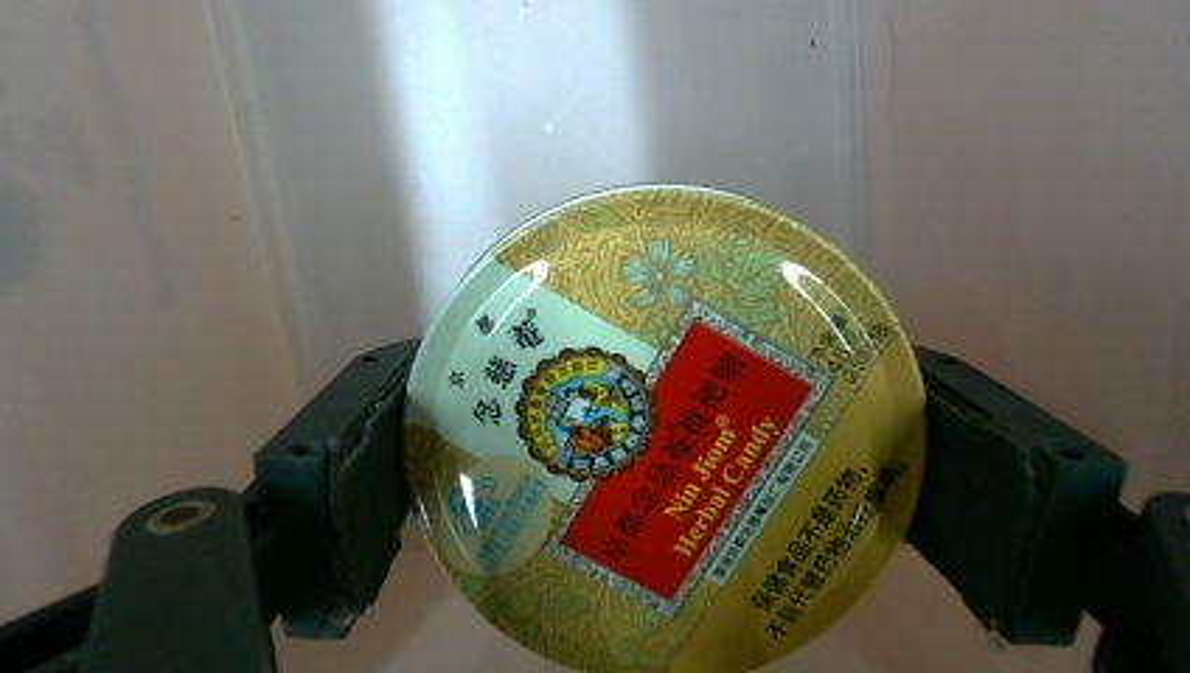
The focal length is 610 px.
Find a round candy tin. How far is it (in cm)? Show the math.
Location: (666, 416)
Edges: (405, 430), (921, 430)
Size in pixels = 921 - 405 = 516 px
True size: about 6.7 cm
Depth = focal length * true size / size in pixels = 610 * 6.7 / 516 = 7.9 cm
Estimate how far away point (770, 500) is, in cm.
7.9
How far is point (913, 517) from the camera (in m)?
0.083
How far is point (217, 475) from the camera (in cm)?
15.5
